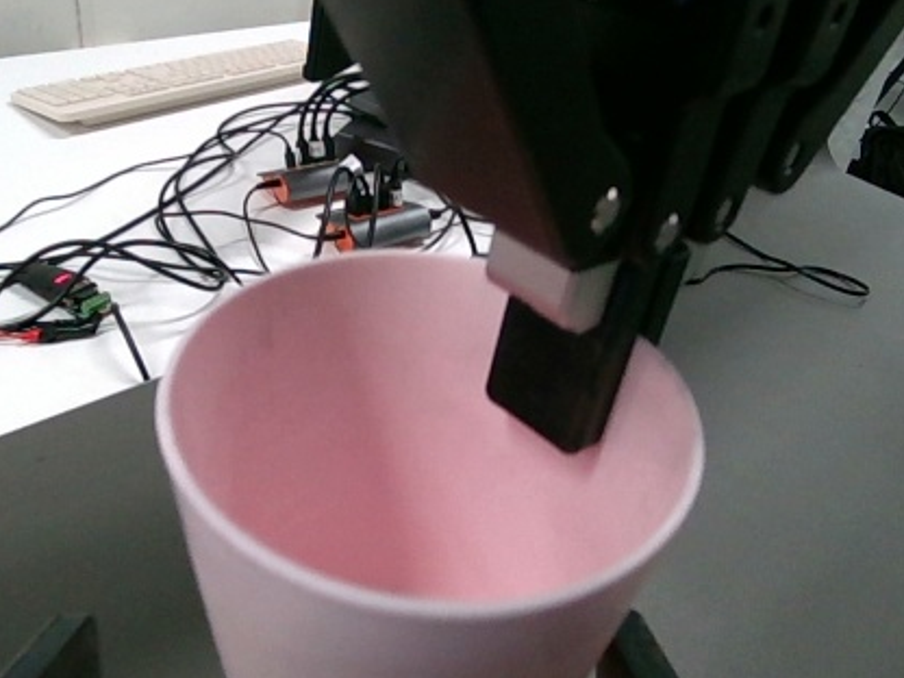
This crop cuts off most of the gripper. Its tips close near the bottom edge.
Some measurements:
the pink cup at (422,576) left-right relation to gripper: right
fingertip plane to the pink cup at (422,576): 34 mm
